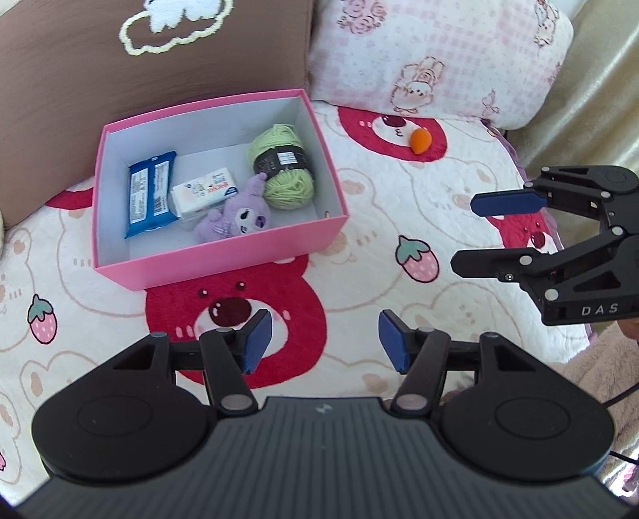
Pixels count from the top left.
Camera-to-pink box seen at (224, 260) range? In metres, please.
0.331
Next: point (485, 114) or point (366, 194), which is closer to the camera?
point (366, 194)
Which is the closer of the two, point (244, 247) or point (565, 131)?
point (244, 247)
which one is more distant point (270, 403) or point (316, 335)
point (316, 335)
